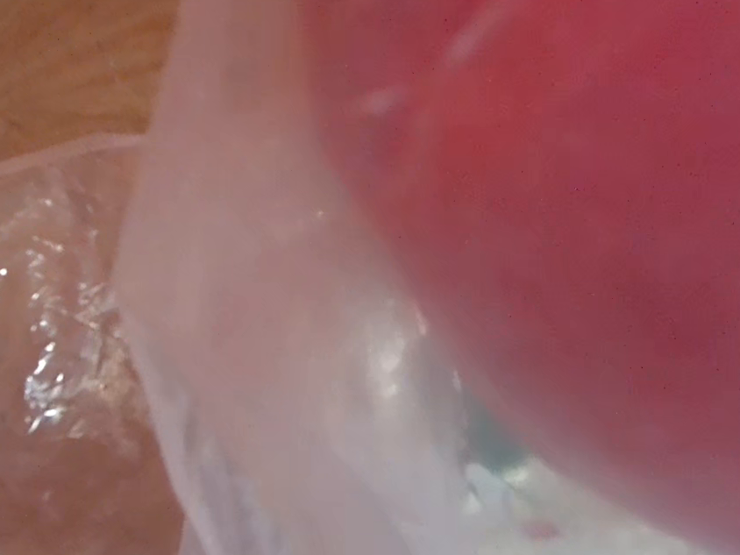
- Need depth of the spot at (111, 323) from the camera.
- about 0.109 metres
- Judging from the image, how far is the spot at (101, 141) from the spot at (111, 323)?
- about 0.033 metres
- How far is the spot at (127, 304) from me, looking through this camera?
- about 0.109 metres
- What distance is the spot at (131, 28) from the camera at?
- about 0.105 metres
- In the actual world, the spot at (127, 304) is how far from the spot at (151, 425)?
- about 0.023 metres
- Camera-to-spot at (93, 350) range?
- about 0.110 metres
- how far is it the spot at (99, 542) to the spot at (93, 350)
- about 0.038 metres
